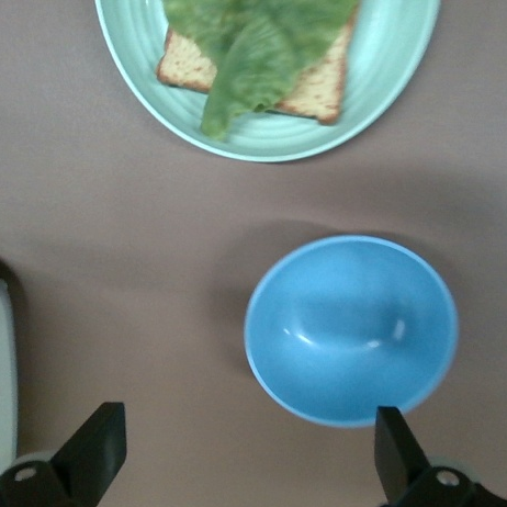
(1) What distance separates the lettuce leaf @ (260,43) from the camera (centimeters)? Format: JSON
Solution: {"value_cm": 23.6}
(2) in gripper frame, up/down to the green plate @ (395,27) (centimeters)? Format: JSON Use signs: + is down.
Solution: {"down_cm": -20.0}
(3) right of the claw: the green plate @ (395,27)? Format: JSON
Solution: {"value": true}
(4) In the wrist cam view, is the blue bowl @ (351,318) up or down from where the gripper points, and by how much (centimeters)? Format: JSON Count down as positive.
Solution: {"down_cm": -0.9}
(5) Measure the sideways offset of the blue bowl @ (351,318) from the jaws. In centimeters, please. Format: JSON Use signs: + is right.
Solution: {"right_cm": 6.6}
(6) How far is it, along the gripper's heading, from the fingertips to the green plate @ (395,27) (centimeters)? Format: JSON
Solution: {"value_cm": 11.3}
